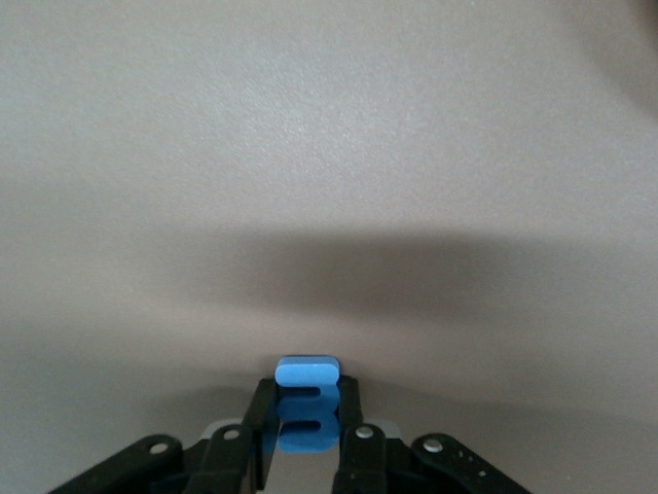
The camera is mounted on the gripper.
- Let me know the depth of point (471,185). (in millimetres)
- 141mm
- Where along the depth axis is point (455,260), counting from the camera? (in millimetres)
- 145mm
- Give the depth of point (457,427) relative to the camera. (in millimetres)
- 155mm
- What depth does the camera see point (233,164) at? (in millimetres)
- 146mm
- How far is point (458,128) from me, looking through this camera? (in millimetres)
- 139mm
